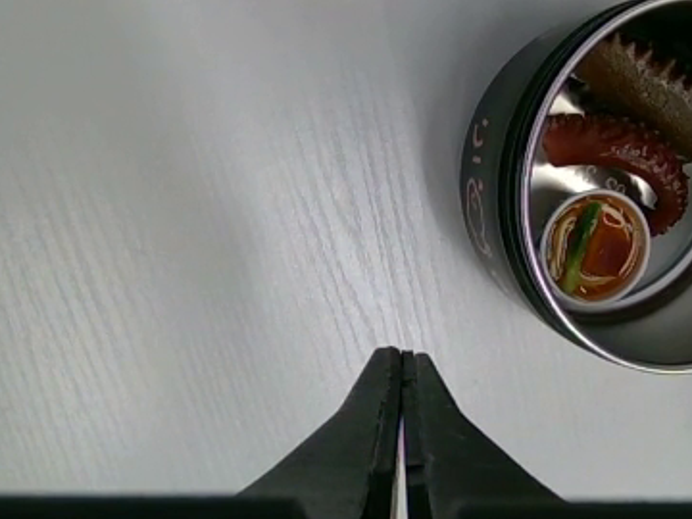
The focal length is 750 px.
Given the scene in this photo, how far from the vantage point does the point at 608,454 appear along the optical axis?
304 mm

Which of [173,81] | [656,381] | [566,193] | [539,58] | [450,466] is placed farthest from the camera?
[656,381]

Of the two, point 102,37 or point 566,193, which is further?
point 566,193

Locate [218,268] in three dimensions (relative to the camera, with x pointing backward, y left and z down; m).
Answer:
(-0.263, 0.043, 0.003)

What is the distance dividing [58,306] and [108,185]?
44mm

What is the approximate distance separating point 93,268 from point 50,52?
0.226ft

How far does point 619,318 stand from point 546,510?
0.875 feet

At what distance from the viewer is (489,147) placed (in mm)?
235

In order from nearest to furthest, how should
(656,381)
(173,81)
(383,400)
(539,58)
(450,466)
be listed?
(450,466)
(383,400)
(539,58)
(173,81)
(656,381)

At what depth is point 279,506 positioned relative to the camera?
0.034 metres

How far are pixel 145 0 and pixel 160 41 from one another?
0.042 ft

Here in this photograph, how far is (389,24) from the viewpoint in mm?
257

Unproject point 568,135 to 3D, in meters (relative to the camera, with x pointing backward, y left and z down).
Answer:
(-0.259, -0.079, -0.044)

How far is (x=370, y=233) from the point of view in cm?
26.9

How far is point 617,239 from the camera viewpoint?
10.27 inches

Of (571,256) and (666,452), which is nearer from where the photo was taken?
(571,256)

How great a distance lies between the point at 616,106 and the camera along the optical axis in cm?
25.9

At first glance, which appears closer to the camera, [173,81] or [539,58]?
[539,58]

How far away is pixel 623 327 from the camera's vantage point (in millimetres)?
275

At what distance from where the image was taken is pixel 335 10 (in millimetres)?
254

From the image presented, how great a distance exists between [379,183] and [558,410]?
0.118 meters

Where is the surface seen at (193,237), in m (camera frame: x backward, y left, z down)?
(-0.259, 0.051, -0.007)

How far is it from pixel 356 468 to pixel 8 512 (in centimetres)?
5.7
